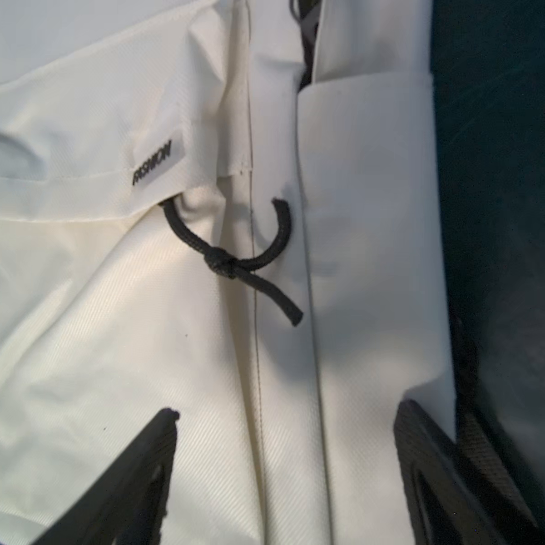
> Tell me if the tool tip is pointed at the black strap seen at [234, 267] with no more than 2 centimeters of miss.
No
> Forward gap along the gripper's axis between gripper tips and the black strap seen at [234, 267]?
Looks like 3.4 centimeters.
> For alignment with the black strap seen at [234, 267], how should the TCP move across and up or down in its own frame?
The gripper should go 2.0 centimeters left and 3.9 centimeters up.
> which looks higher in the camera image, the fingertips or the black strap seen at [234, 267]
The black strap seen at [234, 267] is higher in the camera image.
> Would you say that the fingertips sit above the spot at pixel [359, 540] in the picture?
Yes.
